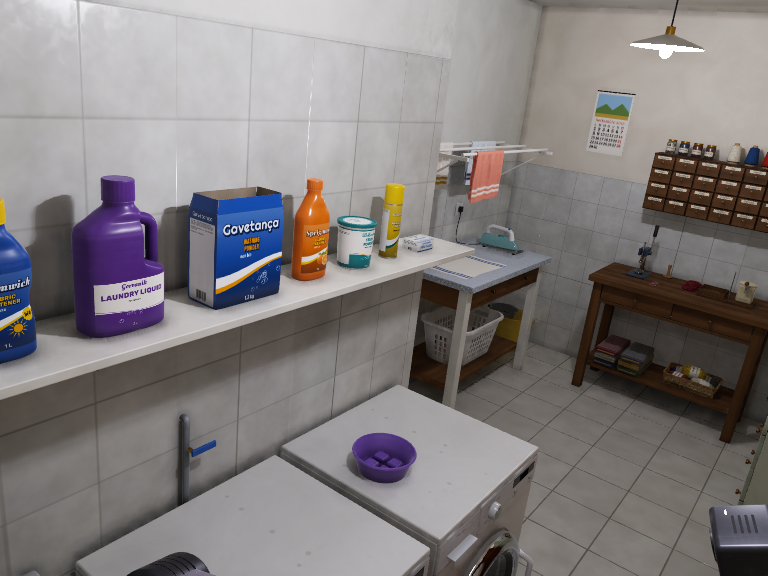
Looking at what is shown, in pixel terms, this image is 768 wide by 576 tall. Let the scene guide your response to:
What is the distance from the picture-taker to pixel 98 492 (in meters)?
1.44

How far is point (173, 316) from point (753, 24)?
13.255 feet

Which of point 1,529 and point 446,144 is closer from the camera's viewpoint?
point 1,529

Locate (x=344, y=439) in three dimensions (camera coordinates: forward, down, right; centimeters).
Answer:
(197.3, 47.1, -12.3)

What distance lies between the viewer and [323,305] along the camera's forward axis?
1899 mm

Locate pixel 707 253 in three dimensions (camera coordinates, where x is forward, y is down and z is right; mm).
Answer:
(4241, -230, 2160)

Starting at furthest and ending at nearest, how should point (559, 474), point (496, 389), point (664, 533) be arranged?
point (496, 389) > point (559, 474) > point (664, 533)

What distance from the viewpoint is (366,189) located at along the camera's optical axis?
1908 mm

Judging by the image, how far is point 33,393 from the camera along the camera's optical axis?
124.7 centimetres

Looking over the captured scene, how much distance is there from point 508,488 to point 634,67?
135.40 inches

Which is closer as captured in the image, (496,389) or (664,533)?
(664,533)

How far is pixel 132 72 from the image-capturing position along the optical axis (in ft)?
4.02

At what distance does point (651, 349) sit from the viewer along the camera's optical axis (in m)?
4.45

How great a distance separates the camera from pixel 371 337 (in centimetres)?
215.5

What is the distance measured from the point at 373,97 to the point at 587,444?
106.99 inches

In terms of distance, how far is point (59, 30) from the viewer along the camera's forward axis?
1101 mm

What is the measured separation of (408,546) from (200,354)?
0.69 meters

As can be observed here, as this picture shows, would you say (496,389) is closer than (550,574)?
No

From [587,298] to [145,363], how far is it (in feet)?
12.98

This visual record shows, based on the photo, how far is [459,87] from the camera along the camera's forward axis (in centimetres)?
401.3

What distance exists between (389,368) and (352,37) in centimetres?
114.6

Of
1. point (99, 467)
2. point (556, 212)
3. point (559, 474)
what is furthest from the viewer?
point (556, 212)

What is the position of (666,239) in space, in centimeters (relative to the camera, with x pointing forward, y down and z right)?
(438.1, -33.4, 194.8)
